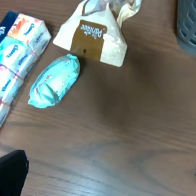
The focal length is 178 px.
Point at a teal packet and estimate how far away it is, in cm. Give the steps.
Position in the image: (54, 81)
Opposite edges: (35, 106), (74, 55)
Span in the image = √((74 - 35)² + (106 - 55)²) = 64 px
True span ≈ 11.4 cm
Depth = focal length · true span / span in the image = 178 · 11.4 / 64 = 31.7 cm
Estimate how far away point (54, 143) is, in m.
0.319
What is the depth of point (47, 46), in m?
0.369
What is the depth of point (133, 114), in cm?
33.3
